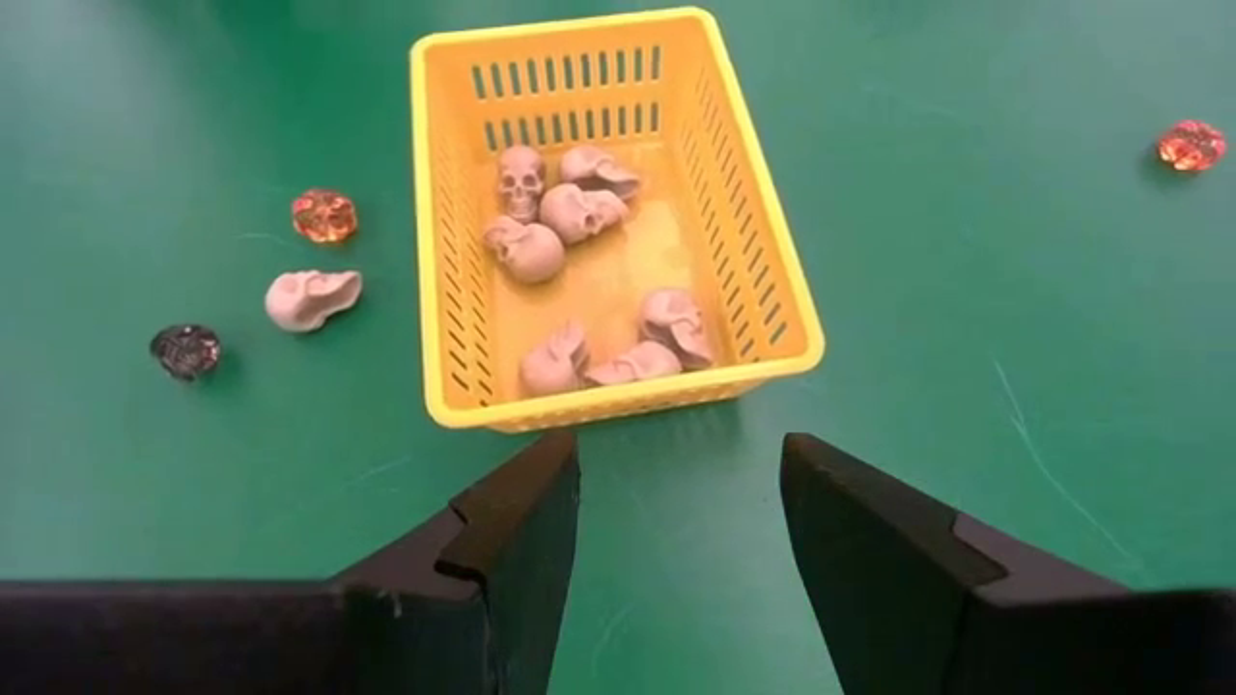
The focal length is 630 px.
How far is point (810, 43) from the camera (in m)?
0.32
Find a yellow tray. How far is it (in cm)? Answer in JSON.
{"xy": [761, 290], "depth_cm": 20.5}
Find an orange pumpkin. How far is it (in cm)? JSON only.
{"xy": [325, 215], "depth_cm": 25.1}
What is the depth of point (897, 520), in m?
0.07
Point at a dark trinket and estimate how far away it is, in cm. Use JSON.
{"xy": [188, 348], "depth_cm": 22.6}
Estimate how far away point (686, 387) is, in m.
0.18
